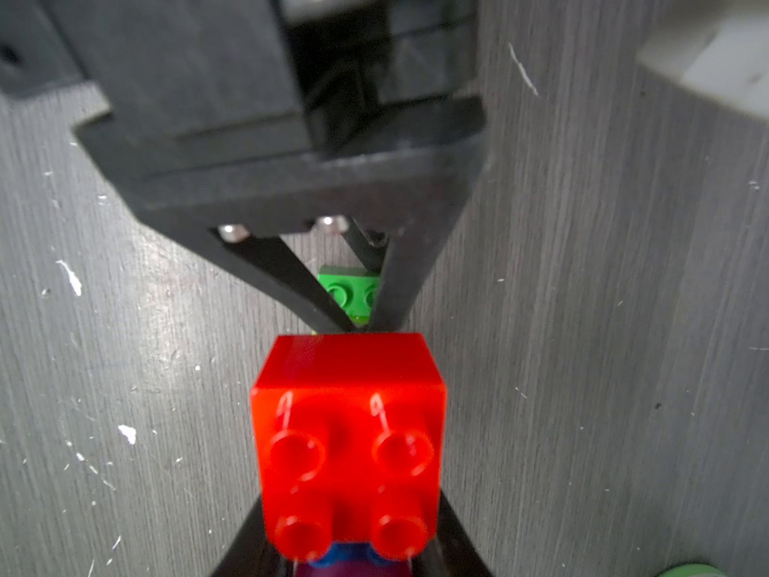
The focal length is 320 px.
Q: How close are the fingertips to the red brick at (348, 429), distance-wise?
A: ~4.8 cm
